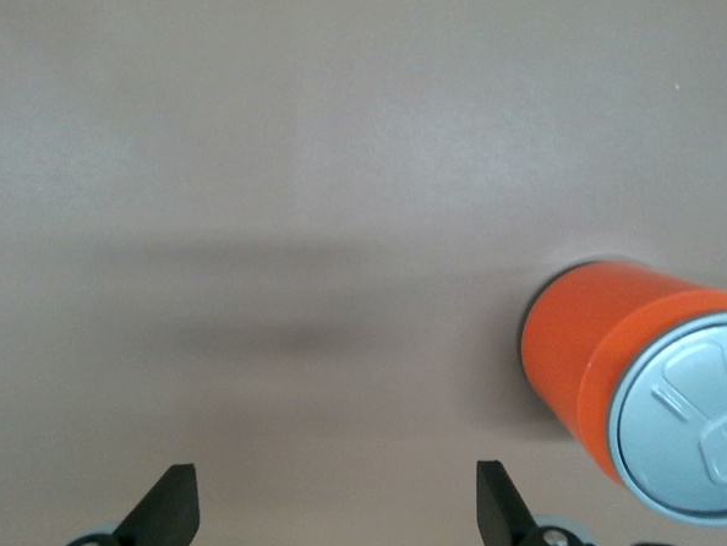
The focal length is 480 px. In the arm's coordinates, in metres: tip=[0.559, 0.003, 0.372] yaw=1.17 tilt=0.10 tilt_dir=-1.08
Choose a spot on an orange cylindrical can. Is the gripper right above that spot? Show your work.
Orange cylindrical can: at (637, 336)
Where the gripper would land: (376, 284)
Error right in the image ≈ 0.198 m
Error up in the image ≈ -0.008 m
Image right, in the arm's axes = (cos(yaw), sin(yaw)) = (cos(1.17), sin(1.17)) = (0.390, 0.921)
Image up, in the arm's axes = (-sin(yaw), cos(yaw)) = (-0.921, 0.390)
Move = error right * image right + error up * image up = 0.198 * (0.390, 0.921) + (-0.008) * (-0.921, 0.390) = (0.085, 0.179) m
Target = tip + move = (0.559, 0.003) + (0.085, 0.179) = (0.644, 0.182) m
Length of the move = sqrt(0.085^2 + 0.179^2) = 0.198 m
Lined up (within 0.02 m)? 0.198 >= 0.02, so no
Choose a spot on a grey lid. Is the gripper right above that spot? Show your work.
Grey lid: at (682, 421)
Where the gripper would land: (376, 284)
Error right in the image ≈ 0.226 m
Error up in the image ≈ -0.066 m
Image right, in the arm's axes = (cos(yaw), sin(yaw)) = (cos(1.17), sin(1.17)) = (0.390, 0.921)
Image up, in the arm's axes = (-sin(yaw), cos(yaw)) = (-0.921, 0.390)
Move = error right * image right + error up * image up = 0.226 * (0.390, 0.921) + (-0.066) * (-0.921, 0.390) = (0.149, 0.182) m
Target = tip + move = (0.559, 0.003) + (0.149, 0.182) = (0.708, 0.185) m
Length of the move = sqrt(0.149^2 + 0.182^2) = 0.235 m
Lined up (within 0.02 m)? 0.235 >= 0.02, so no
